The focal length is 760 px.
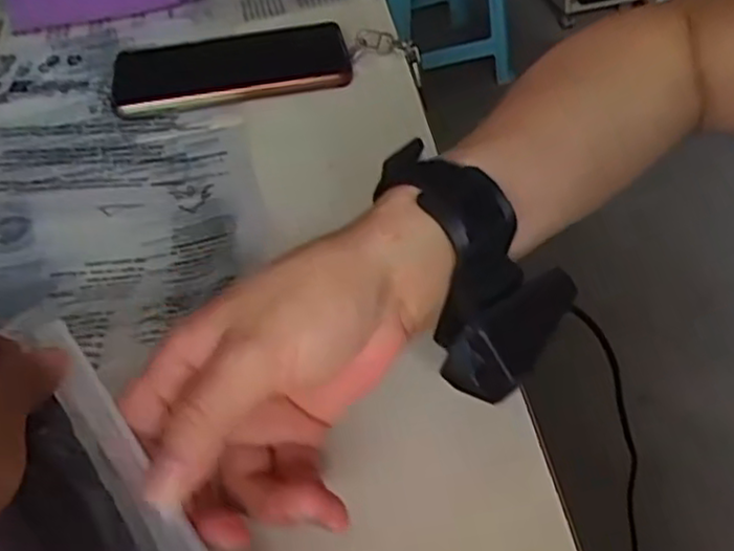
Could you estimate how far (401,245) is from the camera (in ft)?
0.917

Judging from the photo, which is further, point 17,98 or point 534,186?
point 17,98

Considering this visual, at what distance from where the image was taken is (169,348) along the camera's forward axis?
27.4 centimetres

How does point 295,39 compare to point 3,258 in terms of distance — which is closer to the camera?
point 3,258

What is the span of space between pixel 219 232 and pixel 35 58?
27.4 centimetres

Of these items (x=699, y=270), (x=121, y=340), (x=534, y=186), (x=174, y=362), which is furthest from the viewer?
(x=699, y=270)

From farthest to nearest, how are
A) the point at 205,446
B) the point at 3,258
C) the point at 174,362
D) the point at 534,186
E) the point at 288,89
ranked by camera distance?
1. the point at 288,89
2. the point at 3,258
3. the point at 534,186
4. the point at 174,362
5. the point at 205,446

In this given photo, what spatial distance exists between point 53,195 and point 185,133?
0.093 meters

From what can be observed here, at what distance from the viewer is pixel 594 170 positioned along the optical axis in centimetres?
34.5

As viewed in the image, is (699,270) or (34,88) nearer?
(34,88)

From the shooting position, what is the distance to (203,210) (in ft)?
1.445

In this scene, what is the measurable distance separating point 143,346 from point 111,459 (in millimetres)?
105

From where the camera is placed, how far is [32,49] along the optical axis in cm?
59.7

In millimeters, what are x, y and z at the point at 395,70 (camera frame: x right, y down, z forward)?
(20, -145, 542)

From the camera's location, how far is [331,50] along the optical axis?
21.66 inches

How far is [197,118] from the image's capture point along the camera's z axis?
512 mm

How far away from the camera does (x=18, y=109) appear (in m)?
0.545

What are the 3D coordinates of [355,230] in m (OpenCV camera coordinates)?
(-0.004, -0.016, 0.278)

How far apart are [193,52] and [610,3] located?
1844 mm

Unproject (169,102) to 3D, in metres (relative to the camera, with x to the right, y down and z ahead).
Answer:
(-0.130, -0.114, 0.507)

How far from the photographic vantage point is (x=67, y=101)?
54.7cm

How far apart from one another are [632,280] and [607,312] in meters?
0.060

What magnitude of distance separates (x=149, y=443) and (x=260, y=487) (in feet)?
0.138
